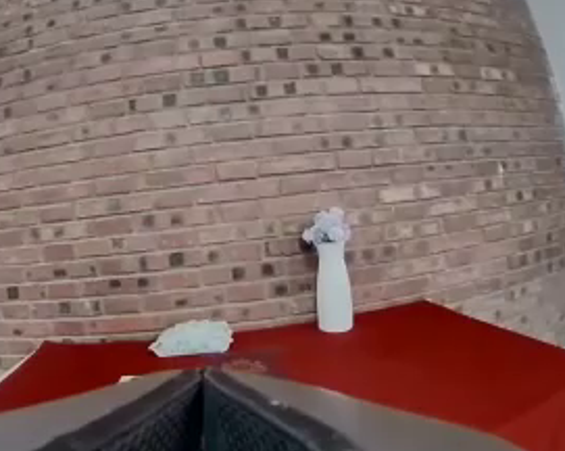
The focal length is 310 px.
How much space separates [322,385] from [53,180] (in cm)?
88.8

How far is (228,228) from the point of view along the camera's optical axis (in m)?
0.884

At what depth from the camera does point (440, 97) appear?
105.1cm

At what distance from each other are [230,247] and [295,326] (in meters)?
0.297

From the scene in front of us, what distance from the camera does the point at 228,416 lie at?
3.51 inches

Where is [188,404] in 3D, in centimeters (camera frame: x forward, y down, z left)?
(9.4, 6.0, 2.9)

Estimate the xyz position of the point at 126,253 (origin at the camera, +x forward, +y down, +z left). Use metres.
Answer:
(0.816, 0.084, 0.440)

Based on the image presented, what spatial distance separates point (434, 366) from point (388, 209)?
515 millimetres

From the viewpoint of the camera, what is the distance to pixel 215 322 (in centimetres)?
80.3

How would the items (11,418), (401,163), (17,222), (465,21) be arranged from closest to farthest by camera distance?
(11,418)
(17,222)
(401,163)
(465,21)

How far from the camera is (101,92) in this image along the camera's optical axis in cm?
79.2

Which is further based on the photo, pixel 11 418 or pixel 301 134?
pixel 301 134

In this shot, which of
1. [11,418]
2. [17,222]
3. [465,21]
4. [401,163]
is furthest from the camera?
[465,21]

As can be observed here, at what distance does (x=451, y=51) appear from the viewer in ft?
3.508

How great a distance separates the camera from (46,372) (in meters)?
0.573

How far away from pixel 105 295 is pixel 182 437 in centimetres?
86.9

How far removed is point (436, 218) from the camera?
40.95 inches

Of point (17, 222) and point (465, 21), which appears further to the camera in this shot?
point (465, 21)

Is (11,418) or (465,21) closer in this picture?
(11,418)

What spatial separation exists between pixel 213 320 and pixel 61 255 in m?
0.494

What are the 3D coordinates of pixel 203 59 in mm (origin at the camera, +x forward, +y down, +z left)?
(864, -506, 222)

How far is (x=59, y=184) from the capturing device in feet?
2.513

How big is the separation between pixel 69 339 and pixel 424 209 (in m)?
1.186
